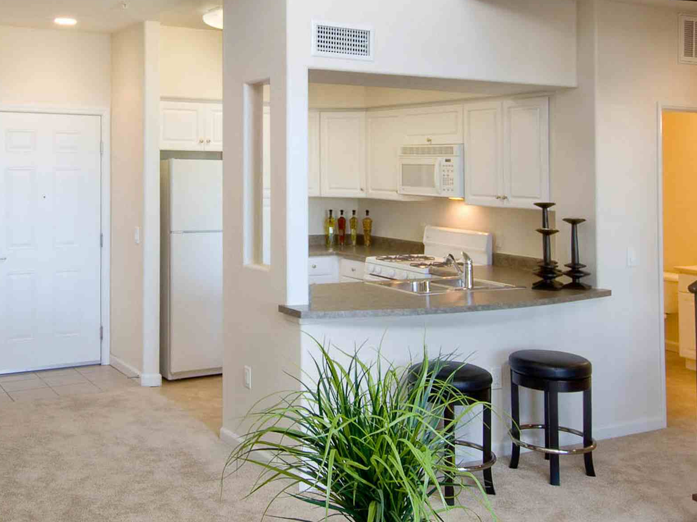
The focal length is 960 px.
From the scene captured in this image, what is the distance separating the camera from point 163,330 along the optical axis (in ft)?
20.3

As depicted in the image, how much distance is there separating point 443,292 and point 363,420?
308 cm

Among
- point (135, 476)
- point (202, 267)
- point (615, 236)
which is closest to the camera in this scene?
point (135, 476)

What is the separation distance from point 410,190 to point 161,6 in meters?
1.99

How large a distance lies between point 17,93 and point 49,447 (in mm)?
2605

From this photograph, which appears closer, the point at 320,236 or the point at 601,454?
the point at 601,454

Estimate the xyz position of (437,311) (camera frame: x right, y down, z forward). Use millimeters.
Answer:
(386, 222, 4297)

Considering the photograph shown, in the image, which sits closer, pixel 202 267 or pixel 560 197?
pixel 560 197

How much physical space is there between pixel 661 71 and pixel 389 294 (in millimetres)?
1936

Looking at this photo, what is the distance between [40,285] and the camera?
21.0ft

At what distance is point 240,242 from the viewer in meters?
4.73

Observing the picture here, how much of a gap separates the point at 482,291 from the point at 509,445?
0.77m

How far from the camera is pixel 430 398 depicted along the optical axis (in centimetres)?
402

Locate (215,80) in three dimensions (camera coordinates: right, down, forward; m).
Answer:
(-0.88, -1.20, 6.33)

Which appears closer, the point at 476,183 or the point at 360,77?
the point at 360,77

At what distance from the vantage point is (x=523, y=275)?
5666mm

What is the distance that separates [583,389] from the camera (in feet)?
14.1

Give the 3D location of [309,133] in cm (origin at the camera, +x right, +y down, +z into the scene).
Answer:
(-28, -91, 686)

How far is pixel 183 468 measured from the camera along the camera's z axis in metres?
4.35

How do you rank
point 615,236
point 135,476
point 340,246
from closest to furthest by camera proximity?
point 135,476
point 615,236
point 340,246

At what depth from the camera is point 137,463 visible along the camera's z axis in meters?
4.41

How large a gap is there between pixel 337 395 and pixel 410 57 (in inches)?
116

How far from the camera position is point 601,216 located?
16.5 ft
